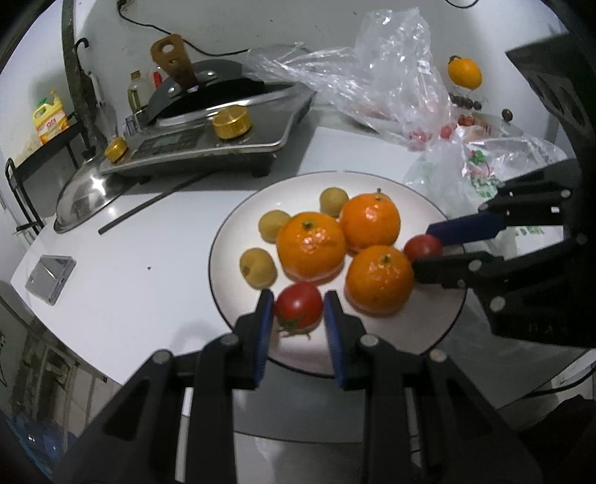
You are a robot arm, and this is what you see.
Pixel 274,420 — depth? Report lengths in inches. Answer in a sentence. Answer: Looking through the camera, pixel 274,420 is about 3.8 inches away.
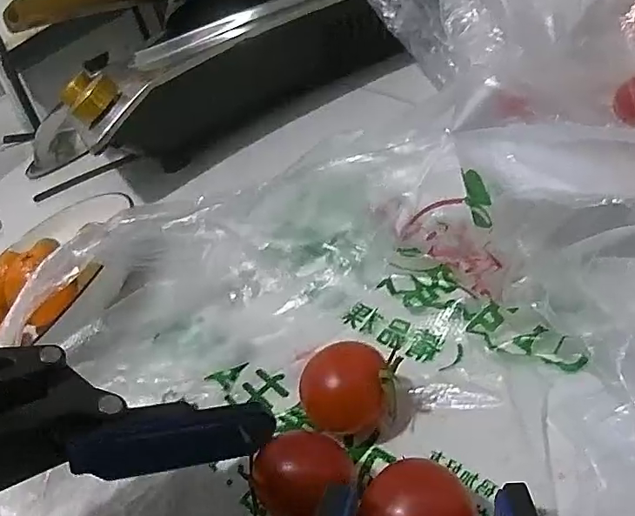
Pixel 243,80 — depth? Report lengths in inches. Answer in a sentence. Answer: Looking through the camera, pixel 243,80 is about 15.8 inches away.
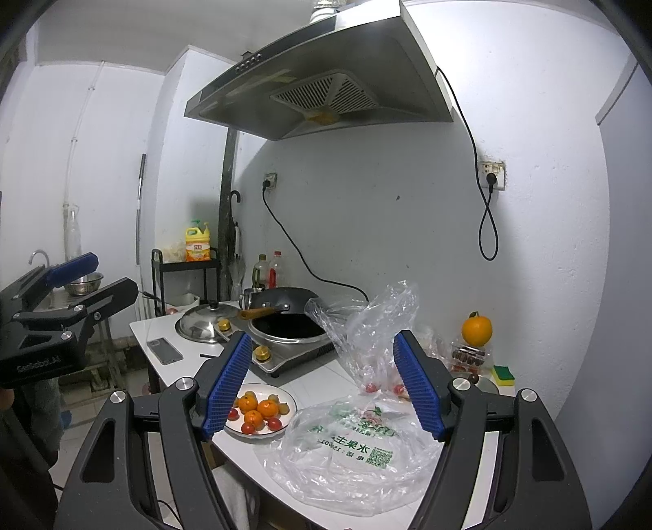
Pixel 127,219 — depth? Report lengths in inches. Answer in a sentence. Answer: Looking through the camera, pixel 127,219 is about 50.4 inches away.
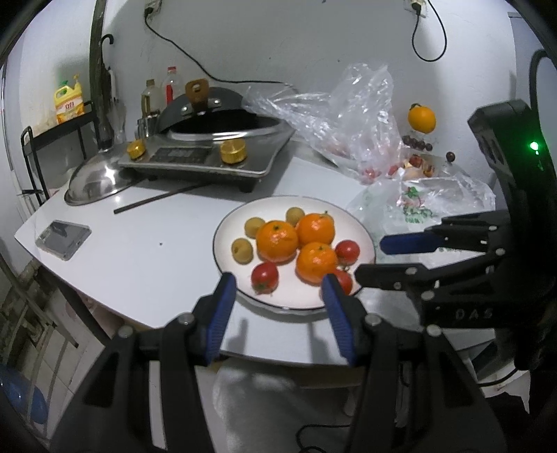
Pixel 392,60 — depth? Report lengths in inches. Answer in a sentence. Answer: Looking through the camera, pixel 392,60 is about 18.8 inches away.
